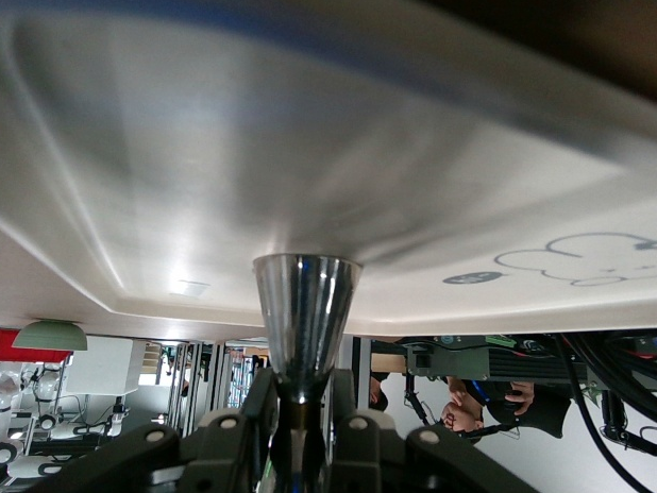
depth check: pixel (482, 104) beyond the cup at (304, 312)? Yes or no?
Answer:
No.
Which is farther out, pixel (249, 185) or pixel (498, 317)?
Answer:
Pixel (498, 317).
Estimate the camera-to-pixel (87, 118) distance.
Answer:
6.4 centimetres.
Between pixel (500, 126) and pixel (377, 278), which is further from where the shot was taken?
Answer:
Pixel (377, 278).
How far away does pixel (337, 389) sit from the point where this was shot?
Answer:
14.1 centimetres.
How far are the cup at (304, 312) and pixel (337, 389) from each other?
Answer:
2.9 centimetres.
